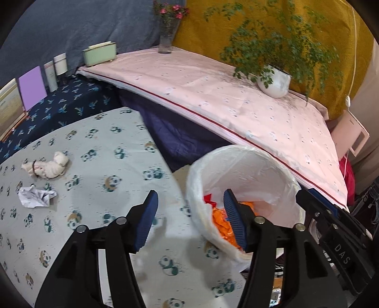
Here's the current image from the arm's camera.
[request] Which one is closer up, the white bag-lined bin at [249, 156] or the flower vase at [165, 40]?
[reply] The white bag-lined bin
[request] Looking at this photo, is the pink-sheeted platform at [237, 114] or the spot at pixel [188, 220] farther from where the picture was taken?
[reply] The pink-sheeted platform at [237, 114]
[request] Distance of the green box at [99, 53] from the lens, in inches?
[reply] 20.8 inches
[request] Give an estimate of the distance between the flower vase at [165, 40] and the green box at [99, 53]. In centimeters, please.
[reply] 46.4 centimeters
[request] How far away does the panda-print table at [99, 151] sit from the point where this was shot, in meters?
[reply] 0.264 meters
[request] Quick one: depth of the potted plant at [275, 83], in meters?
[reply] 0.489 meters
